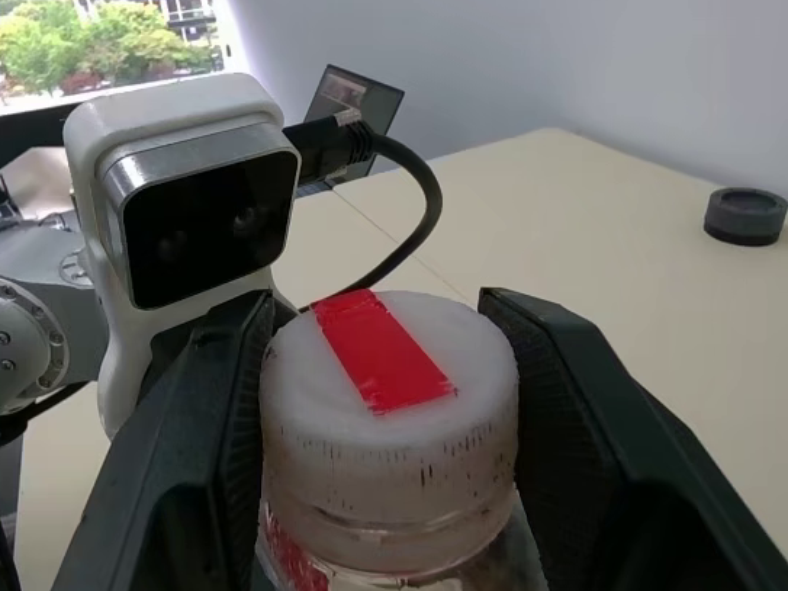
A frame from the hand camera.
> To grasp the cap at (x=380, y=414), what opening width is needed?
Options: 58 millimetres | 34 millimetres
34 millimetres
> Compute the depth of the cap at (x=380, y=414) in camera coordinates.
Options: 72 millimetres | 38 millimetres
72 millimetres
